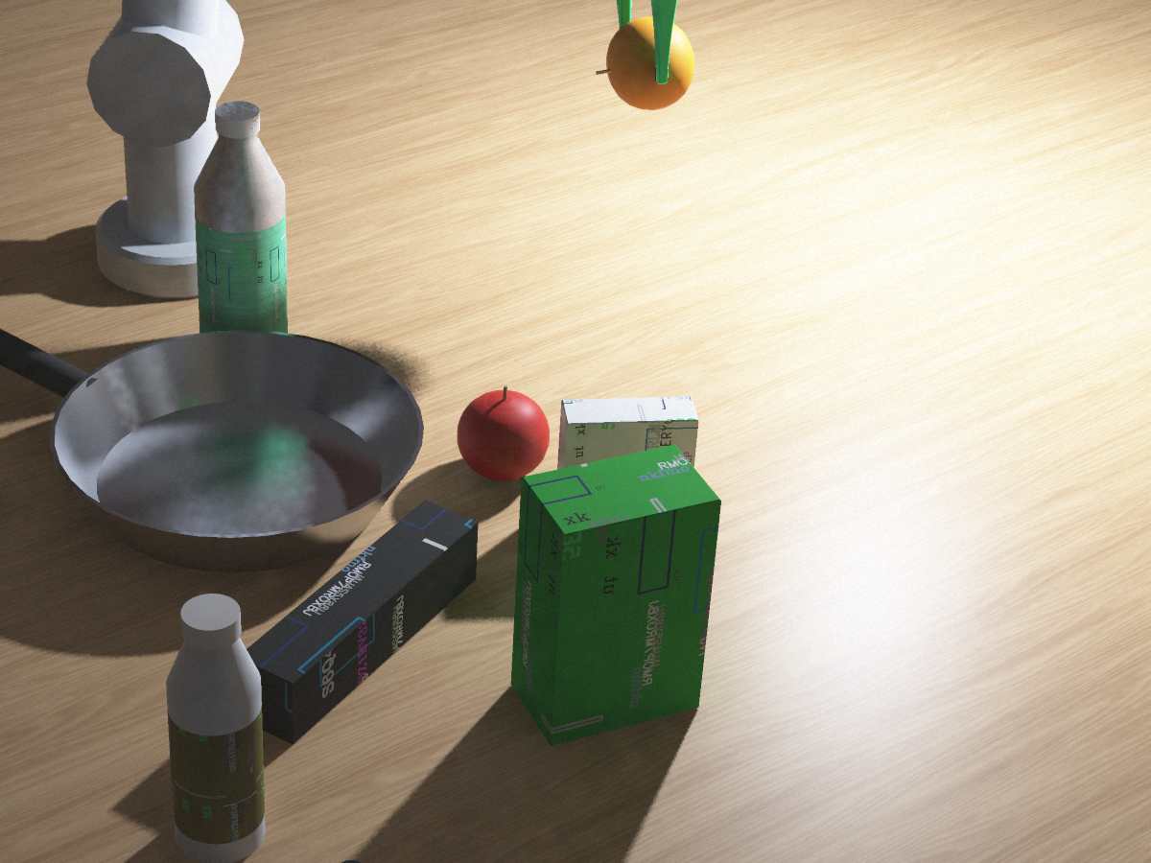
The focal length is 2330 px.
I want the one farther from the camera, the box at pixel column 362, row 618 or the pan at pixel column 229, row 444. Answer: pan
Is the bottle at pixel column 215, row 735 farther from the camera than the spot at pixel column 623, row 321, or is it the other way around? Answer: spot at pixel column 623, row 321
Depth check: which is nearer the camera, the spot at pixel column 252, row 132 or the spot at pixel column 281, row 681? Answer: spot at pixel column 281, row 681
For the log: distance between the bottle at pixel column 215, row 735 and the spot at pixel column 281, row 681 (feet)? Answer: 0.4
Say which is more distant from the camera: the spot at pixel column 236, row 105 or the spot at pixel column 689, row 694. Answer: spot at pixel column 236, row 105
